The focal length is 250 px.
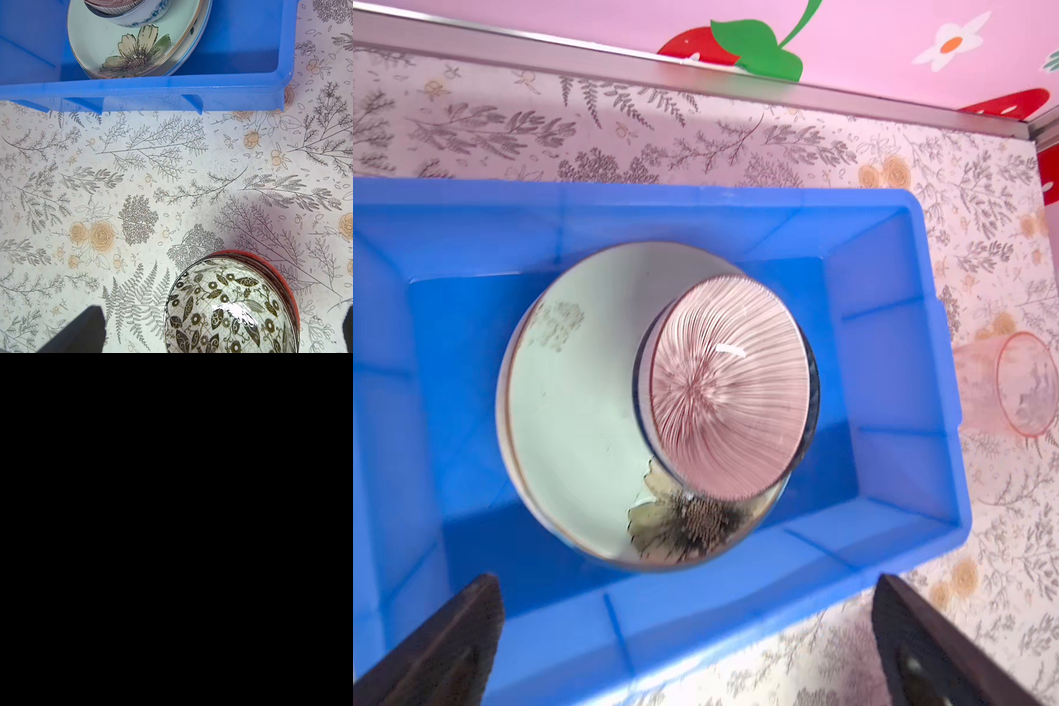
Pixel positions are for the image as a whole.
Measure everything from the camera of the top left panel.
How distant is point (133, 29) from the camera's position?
33.5cm

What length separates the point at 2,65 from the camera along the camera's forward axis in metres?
0.362

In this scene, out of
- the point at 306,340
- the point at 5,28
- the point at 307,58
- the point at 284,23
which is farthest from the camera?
the point at 5,28

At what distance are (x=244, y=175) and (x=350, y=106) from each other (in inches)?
5.43

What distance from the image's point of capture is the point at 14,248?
44.5 cm

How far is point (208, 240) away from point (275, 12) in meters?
0.271

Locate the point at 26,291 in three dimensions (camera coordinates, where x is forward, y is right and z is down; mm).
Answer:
(426, -216, 161)

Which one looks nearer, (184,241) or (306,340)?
(306,340)

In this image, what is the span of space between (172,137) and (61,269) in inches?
9.55

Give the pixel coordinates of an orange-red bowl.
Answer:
(291, 300)

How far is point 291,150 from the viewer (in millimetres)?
270

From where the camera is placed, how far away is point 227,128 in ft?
1.008

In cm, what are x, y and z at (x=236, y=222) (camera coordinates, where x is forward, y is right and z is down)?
(29.2, 7.3, 5.1)

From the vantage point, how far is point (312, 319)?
0.804 ft

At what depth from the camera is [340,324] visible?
0.233 metres

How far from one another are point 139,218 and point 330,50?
1.005 ft

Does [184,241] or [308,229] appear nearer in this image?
[308,229]

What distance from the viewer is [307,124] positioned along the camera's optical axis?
0.868 ft
